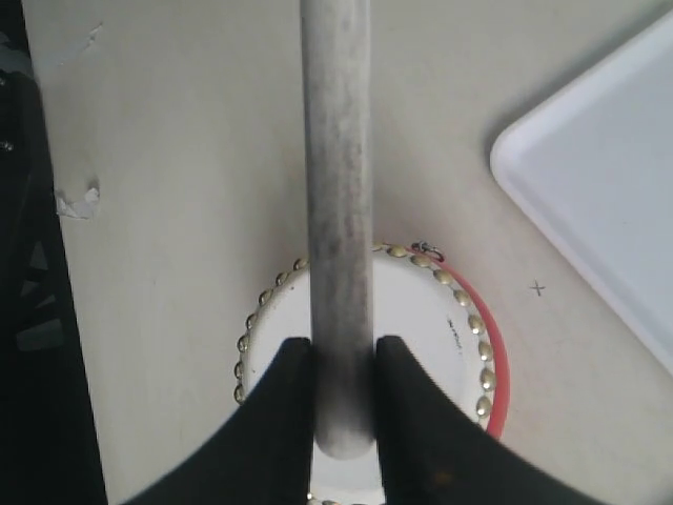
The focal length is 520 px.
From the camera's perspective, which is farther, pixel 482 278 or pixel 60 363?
pixel 60 363

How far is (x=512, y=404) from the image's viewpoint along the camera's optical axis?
31.0cm

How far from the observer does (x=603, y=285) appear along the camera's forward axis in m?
0.32

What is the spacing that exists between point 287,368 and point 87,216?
39.2 centimetres

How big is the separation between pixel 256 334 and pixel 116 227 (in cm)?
23.0

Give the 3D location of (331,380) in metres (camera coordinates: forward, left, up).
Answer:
(0.111, 0.001, -0.032)

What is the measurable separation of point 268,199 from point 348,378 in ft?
0.97

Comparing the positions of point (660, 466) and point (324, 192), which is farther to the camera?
point (660, 466)

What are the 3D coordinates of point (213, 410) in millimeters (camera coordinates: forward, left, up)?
(355, 82, -121)

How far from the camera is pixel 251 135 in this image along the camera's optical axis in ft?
1.38

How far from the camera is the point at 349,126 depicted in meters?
0.10

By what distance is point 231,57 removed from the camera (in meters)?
0.45

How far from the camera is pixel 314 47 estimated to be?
0.333 ft

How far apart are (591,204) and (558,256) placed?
1.58 inches

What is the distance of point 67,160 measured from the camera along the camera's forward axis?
463 mm

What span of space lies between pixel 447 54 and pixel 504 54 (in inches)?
1.62

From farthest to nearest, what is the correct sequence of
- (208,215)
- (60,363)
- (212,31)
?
(60,363) → (212,31) → (208,215)

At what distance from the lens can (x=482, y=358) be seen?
0.23 m

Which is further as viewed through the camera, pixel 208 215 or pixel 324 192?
pixel 208 215

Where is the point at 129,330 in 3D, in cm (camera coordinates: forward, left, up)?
(39.1, 15.4, -7.4)

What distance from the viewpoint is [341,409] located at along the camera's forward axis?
0.11 m

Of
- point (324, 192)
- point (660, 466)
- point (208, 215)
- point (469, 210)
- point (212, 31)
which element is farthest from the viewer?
point (212, 31)

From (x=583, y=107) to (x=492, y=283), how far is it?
13.7 centimetres
